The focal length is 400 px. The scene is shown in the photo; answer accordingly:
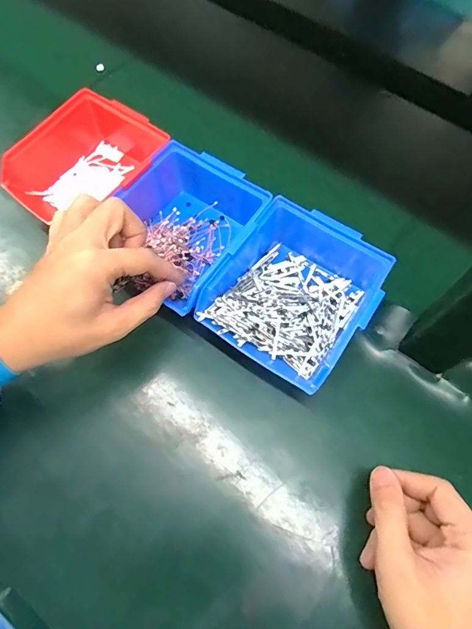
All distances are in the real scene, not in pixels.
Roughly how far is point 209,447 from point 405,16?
1.32 m

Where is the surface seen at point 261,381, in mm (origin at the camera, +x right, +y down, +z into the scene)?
(23, 62, 369)

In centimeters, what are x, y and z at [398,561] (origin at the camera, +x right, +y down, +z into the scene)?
(10.3, 15.7, 25.4)

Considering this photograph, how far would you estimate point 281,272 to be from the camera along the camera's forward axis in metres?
0.40

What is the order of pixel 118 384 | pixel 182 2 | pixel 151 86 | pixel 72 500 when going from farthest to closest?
1. pixel 182 2
2. pixel 151 86
3. pixel 118 384
4. pixel 72 500

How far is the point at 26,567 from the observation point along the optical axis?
0.983 ft

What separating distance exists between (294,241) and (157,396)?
0.672ft

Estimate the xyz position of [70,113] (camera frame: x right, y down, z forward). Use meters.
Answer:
(-0.170, -0.206, 0.409)

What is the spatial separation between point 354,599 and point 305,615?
3.8cm

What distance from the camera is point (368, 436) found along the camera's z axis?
342mm

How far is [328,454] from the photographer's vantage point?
336 millimetres

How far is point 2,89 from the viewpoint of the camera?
49.5 centimetres

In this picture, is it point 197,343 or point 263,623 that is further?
point 197,343

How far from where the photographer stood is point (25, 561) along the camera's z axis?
0.989 feet

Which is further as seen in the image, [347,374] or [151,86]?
[151,86]

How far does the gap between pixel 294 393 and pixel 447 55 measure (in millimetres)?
1222

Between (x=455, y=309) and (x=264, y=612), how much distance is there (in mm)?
257

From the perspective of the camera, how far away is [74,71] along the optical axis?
525 mm

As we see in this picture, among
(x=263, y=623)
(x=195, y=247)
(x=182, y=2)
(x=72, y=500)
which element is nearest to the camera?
(x=263, y=623)

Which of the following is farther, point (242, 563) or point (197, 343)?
point (197, 343)

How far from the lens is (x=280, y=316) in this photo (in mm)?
363

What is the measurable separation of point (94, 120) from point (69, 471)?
359 millimetres

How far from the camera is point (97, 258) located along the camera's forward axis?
27.1 centimetres
